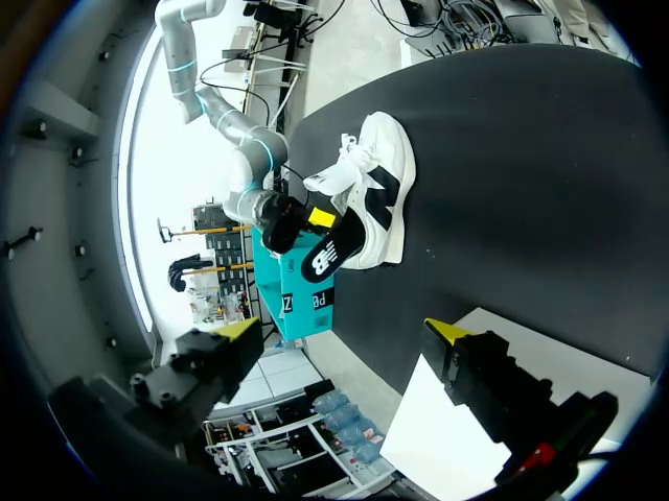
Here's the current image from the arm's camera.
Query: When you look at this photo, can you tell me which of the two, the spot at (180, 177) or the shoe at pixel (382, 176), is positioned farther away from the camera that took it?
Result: The spot at (180, 177).
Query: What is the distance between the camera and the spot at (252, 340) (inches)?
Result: 4 in.
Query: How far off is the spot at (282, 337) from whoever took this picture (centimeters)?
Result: 325 cm.
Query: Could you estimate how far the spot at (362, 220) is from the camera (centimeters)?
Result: 35 cm.
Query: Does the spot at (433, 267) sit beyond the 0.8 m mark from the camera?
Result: No.
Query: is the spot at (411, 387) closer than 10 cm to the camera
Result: No.
